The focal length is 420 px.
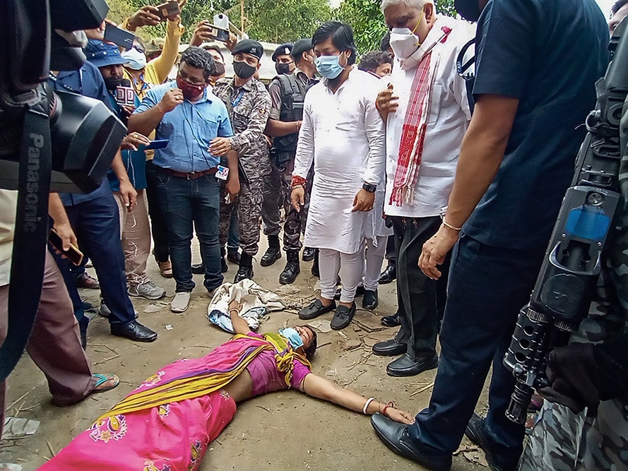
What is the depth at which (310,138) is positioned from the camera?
3.45 metres

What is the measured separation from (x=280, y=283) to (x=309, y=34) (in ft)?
69.4

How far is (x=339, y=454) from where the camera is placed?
2.04m

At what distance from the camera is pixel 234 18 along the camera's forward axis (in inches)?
840

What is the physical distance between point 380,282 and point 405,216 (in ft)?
5.90

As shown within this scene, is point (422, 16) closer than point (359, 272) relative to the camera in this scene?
Yes

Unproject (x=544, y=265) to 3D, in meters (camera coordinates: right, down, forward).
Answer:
(0.51, 0.07, 0.95)

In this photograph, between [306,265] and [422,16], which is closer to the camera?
[422,16]

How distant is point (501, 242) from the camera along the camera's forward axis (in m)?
1.49

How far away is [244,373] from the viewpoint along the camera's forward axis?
7.76 ft

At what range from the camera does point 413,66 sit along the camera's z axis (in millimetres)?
2412

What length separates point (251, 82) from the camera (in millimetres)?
4172

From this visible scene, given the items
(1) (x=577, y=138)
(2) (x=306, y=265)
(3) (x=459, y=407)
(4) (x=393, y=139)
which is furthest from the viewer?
(2) (x=306, y=265)

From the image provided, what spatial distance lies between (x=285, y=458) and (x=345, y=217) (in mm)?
1679

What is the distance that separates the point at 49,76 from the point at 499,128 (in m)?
1.26

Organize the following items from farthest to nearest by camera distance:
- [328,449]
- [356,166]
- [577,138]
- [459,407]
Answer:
[356,166] > [328,449] > [459,407] > [577,138]

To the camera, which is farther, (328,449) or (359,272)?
(359,272)

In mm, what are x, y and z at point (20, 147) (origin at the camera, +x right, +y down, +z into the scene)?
(-497, -148, 711)

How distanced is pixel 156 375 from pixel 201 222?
1636 mm

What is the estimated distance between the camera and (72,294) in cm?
278

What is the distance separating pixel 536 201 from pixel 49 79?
142cm

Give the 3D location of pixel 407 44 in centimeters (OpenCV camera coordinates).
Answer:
(51, -104, 230)

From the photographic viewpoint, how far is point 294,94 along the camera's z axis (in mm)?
4595
